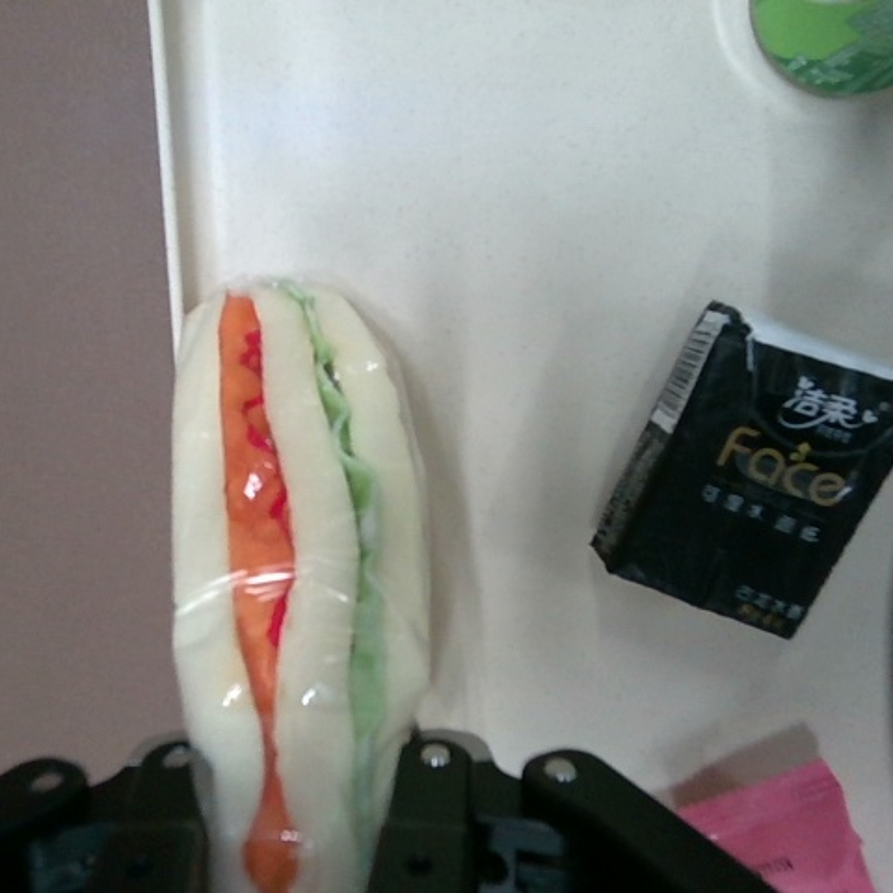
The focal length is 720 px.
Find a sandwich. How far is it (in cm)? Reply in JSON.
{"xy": [294, 596], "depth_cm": 12.2}
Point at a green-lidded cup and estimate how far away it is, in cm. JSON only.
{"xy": [854, 39], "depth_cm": 14.7}
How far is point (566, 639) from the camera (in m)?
0.214
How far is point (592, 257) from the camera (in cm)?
18.9
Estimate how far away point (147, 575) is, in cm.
22.6
